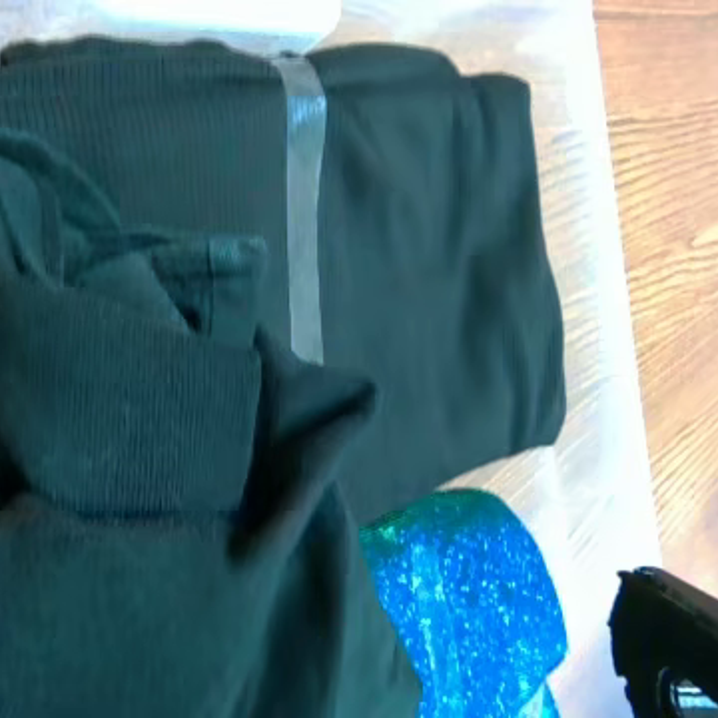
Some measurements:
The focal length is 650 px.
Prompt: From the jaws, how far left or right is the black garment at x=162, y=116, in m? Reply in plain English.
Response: Roughly 0.035 meters to the left for the black garment at x=162, y=116.

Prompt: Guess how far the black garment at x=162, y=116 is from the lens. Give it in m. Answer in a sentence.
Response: It's about 0.153 meters away.

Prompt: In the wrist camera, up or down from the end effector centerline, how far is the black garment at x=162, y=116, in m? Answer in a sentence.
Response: That's 0.057 meters up, gripper frame.

